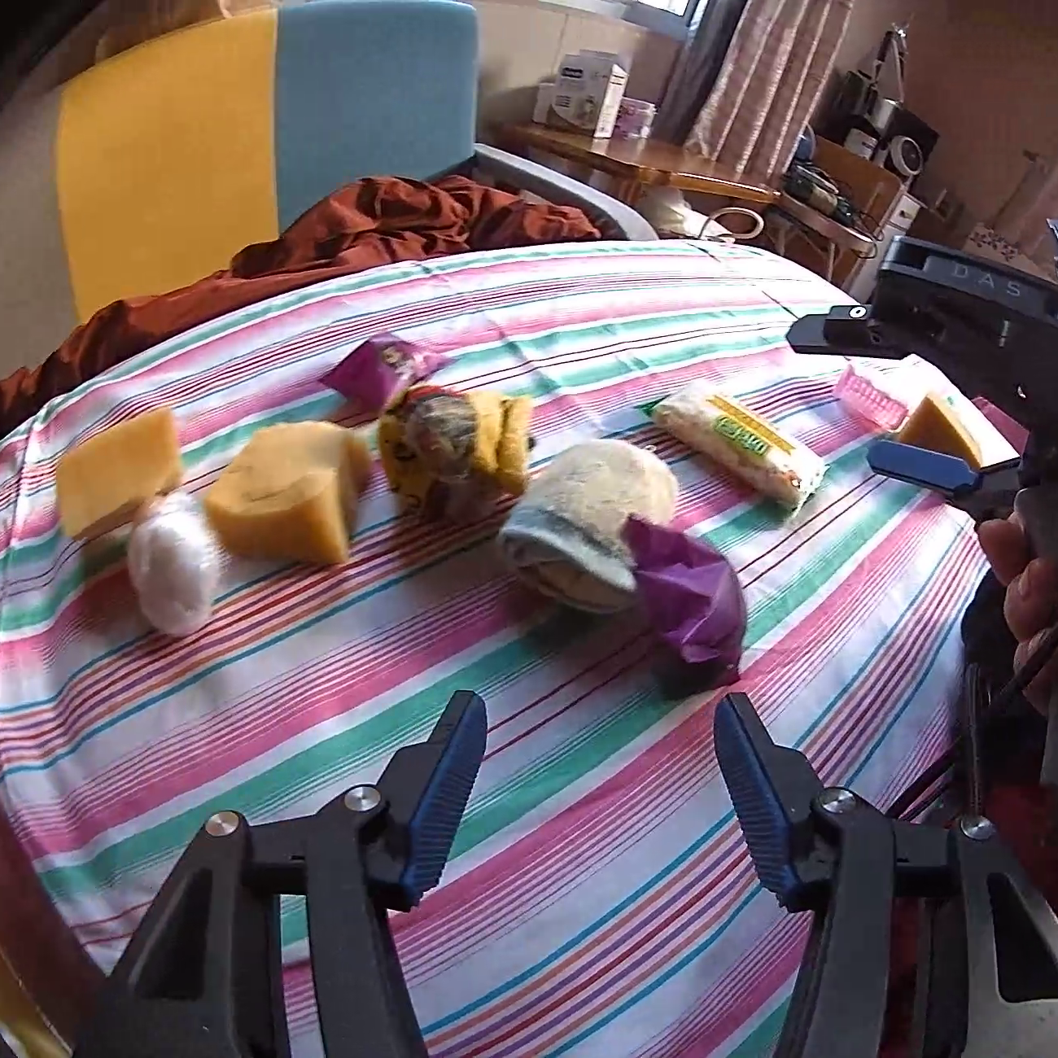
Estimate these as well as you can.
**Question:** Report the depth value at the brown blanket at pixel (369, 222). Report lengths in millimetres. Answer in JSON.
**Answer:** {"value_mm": 392}

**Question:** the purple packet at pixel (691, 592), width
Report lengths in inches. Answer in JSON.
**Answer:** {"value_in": 1.5}

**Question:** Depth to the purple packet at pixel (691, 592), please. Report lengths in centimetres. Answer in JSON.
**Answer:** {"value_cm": 17.5}

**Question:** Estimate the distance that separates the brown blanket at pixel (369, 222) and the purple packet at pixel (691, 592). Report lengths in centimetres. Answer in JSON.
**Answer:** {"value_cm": 51.2}

